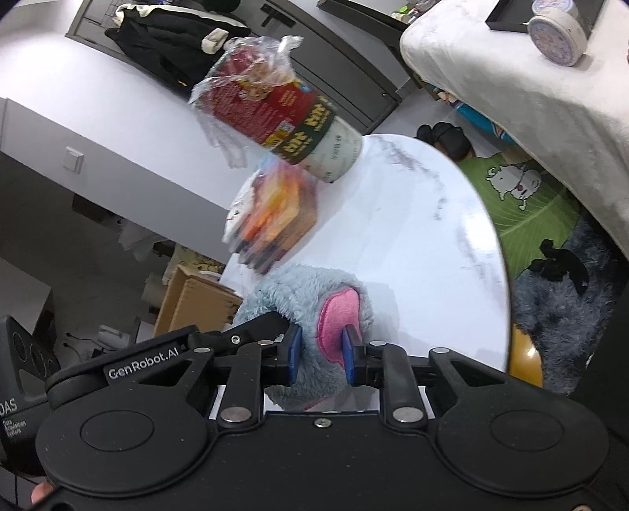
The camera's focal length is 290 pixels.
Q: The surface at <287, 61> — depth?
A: 257 millimetres
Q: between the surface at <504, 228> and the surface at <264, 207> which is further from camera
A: the surface at <504, 228>
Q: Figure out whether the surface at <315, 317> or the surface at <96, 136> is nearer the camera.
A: the surface at <315, 317>
